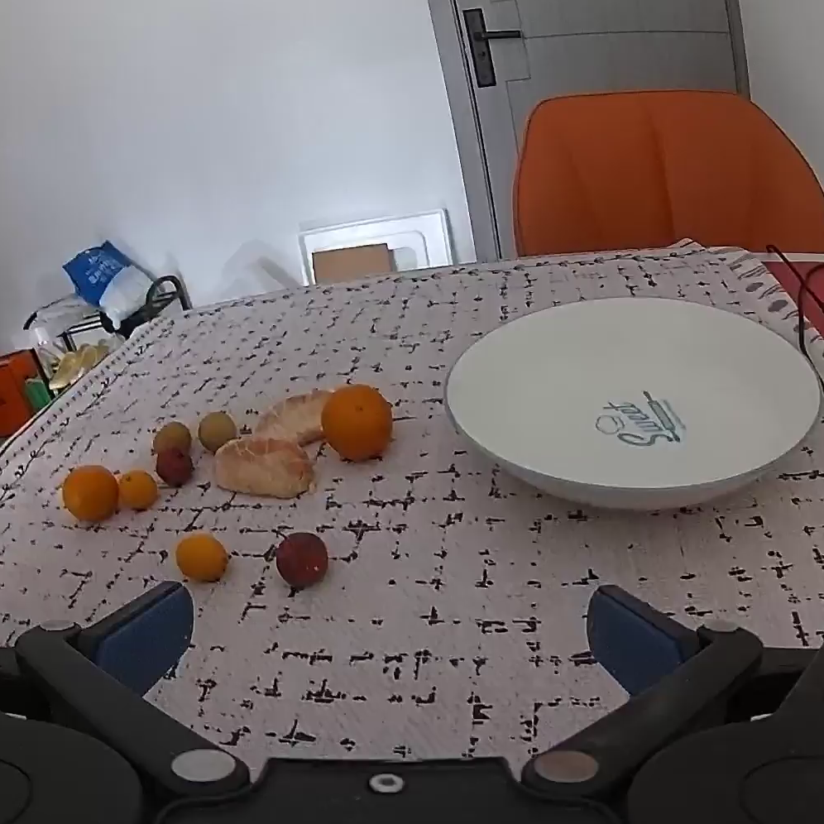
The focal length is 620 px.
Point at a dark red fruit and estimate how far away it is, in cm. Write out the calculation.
Location: (302, 557)
Opposite edges: (301, 533), (301, 588)
Span in the image = 588 - 533 = 55 px
True span ≈ 2.5 cm
Depth = focal length * true span / span in the image = 620 * 2.5 / 55 = 28.2 cm
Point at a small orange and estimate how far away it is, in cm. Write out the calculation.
Location: (357, 414)
Opposite edges: (357, 385), (357, 461)
Span in the image = 461 - 385 = 76 px
True span ≈ 4.3 cm
Depth = focal length * true span / span in the image = 620 * 4.3 / 76 = 35.1 cm
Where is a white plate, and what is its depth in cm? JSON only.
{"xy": [633, 404], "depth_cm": 33.5}
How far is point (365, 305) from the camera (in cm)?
56.7
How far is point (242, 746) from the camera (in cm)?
20.7
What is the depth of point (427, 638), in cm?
23.6
